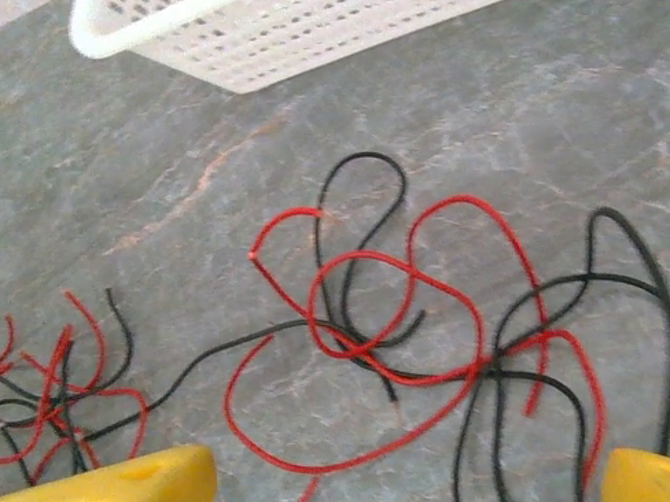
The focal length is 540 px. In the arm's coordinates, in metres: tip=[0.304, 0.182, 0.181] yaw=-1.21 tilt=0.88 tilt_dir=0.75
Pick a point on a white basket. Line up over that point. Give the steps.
White basket: at (243, 19)
Where the gripper would land: (564, 467)
Error right in the image ≈ -0.134 m
Error up in the image ≈ 0.227 m
Image right, in the arm's axes = (cos(yaw), sin(yaw)) = (cos(-1.21), sin(-1.21)) = (0.353, -0.936)
Image up, in the arm's axes = (-sin(yaw), cos(yaw)) = (0.936, 0.353)
Move = error right * image right + error up * image up = -0.134 * (0.353, -0.936) + 0.227 * (0.936, 0.353) = (0.165, 0.206) m
Goal = tip + move = (0.304, 0.182) + (0.165, 0.206) = (0.469, 0.388) m
Distance to move = sqrt(0.165^2 + 0.206^2) = 0.264 m
Lined up already (within 0.02 m)? 0.264 >= 0.02, so no
